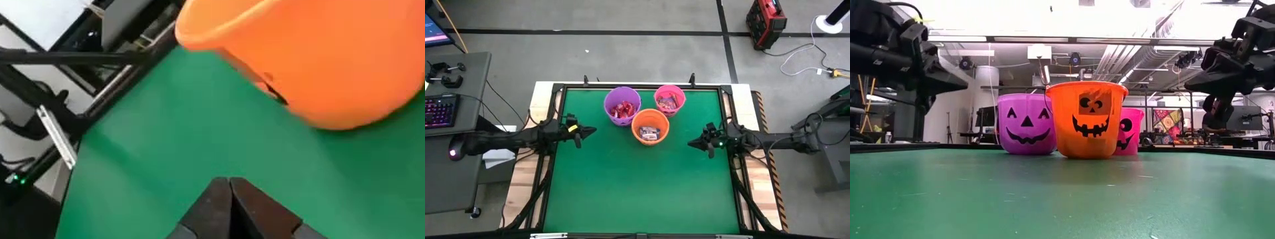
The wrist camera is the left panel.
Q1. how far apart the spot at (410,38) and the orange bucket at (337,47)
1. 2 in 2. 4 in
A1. 1

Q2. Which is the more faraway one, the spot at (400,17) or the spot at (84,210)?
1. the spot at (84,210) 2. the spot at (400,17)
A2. 1

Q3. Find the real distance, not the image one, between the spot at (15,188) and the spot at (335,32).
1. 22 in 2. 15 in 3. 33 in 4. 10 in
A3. 3

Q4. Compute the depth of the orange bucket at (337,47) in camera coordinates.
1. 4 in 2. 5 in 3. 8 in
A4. 3

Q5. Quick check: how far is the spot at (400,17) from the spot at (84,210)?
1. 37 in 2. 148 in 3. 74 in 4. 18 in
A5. 4

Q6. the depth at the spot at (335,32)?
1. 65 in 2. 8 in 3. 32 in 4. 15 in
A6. 2

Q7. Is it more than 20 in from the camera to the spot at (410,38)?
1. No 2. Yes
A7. 1

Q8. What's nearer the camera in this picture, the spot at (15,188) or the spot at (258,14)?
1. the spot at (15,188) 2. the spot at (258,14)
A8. 2

